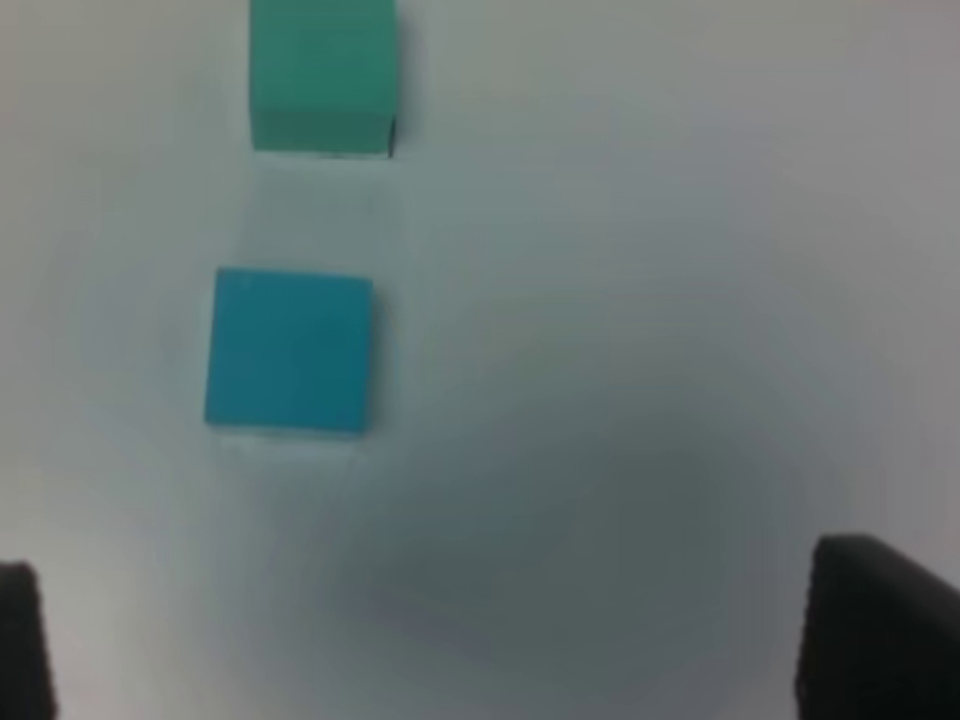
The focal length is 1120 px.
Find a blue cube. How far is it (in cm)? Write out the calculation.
Position in the image: (290, 349)
Edge pixels: (285, 433), (297, 271)
Size in the image = √((297 - 285)² + (433 - 271)²) = 162 px
Physical size ≈ 4.1 cm
Depth = focal length × physical size / size in the image = 1120 × 4.1 / 162 = 28.3 cm
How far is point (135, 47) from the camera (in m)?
0.334
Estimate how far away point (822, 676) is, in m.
0.114
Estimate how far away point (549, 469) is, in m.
0.319
